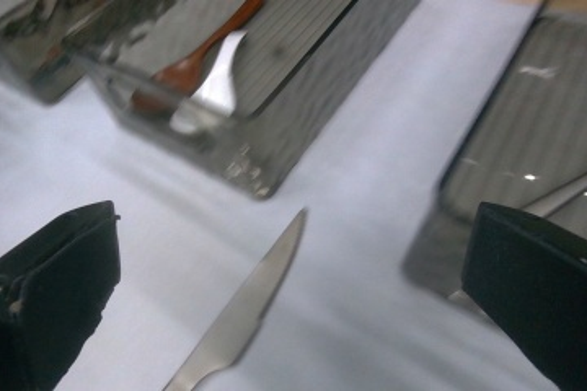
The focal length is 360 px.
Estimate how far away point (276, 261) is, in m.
0.204
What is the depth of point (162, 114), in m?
0.250
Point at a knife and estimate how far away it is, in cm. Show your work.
Pixel: (243, 313)
Edges: (231, 296), (261, 319)
Size in the image = √((261 − 231)² + (319 − 296)²) = 38 px
True size ≈ 2.0 cm
Depth = focal length × true size ÷ size in the image = 360 × 2.0 ÷ 38 = 18.9 cm
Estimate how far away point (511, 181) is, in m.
0.206
